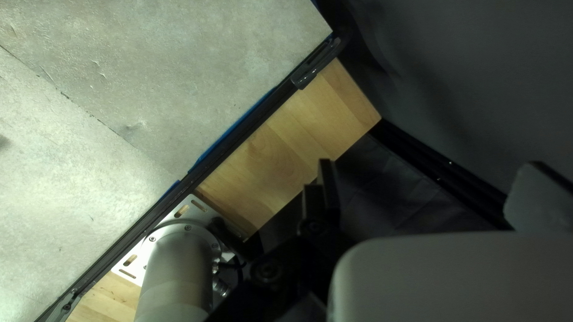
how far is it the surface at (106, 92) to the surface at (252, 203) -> 26.2cm
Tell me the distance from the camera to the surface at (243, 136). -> 45.2cm
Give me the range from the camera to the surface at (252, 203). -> 52.3cm
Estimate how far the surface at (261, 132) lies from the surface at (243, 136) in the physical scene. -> 3.5cm
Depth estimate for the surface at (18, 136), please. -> 40.5cm
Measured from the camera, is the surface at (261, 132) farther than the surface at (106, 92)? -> yes
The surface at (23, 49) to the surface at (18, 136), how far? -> 10.9cm
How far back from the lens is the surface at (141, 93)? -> 41.6cm
